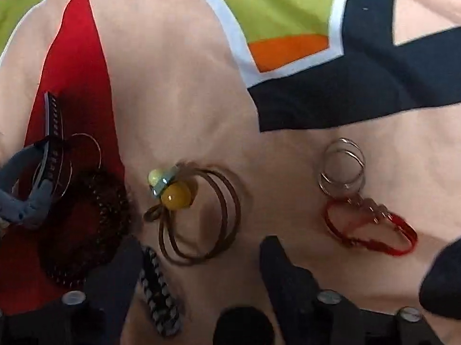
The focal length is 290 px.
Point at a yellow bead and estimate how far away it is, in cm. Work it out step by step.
Pixel: (177, 198)
Edge pixels: (160, 200), (192, 192)
Size in the image = √((192 - 160)² + (200 - 192)²) = 33 px
Real size ≈ 1.9 cm
Distance from the camera = focal length × real size / size in the image = 290 × 1.9 / 33 = 16.7 cm
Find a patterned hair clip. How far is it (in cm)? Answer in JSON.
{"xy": [160, 293], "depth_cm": 14.7}
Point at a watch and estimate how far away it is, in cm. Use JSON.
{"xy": [21, 189], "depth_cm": 20.1}
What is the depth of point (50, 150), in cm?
18.9
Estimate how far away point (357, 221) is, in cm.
14.0
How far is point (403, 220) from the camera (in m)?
0.134
